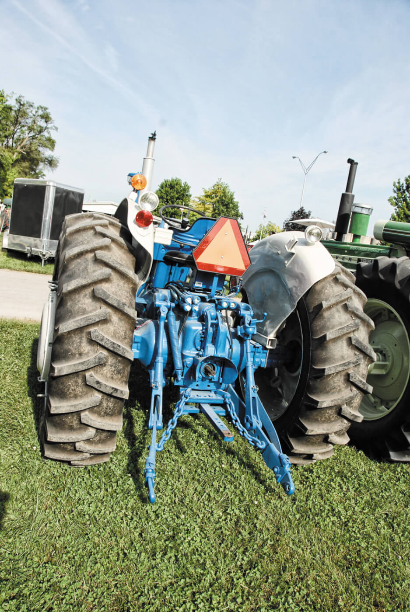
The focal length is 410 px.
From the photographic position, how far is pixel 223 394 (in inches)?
112

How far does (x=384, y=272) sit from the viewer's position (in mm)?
3637

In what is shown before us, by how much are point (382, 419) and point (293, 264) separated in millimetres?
1627

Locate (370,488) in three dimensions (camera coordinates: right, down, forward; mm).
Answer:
(1247, 1377, 3053)

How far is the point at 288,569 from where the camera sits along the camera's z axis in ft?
6.99

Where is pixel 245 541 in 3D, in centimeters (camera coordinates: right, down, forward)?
(23, 132, 227)

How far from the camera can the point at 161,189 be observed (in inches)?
1881

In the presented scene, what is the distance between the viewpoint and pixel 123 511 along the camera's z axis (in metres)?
2.33

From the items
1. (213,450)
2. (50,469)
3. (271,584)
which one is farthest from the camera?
(213,450)

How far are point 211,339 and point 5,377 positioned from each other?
6.82 feet

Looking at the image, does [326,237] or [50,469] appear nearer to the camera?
[50,469]

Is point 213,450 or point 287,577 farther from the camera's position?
point 213,450

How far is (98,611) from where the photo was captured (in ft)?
5.69

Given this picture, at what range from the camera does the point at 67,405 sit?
2.27 metres

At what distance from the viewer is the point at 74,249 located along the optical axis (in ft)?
8.13

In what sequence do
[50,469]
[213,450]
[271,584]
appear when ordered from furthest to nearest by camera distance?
[213,450] → [50,469] → [271,584]

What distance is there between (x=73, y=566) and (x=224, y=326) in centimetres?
162

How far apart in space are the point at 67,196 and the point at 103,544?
11.1m

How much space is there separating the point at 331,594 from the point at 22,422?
7.49 ft

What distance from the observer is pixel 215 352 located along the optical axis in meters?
2.82

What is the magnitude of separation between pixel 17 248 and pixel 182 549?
11.6 m

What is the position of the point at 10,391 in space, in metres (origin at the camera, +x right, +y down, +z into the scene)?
(-1.64, 0.73, 3.43)

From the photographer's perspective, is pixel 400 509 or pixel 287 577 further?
pixel 400 509
